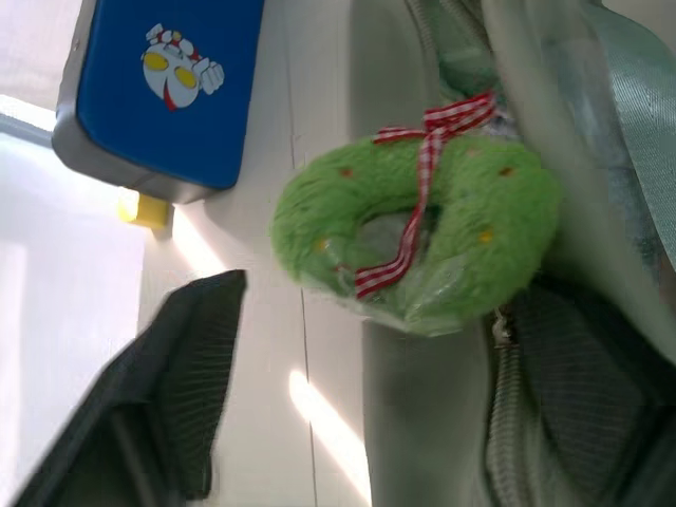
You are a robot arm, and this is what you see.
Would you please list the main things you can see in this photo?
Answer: I can see a green plush ring with a checked ribbon, a blue case with a cartoon character sticker, a small yellow object, a grey-green zippered fabric item, a pale surface and the dark gripper fingers.
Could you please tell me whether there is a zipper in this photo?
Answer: Yes, there is a zipper in the photo.
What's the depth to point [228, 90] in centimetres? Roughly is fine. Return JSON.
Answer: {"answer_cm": 51}
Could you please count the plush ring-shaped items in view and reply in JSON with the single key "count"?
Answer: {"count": 1}
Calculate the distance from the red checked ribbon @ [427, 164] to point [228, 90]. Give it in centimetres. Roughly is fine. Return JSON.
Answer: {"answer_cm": 49}
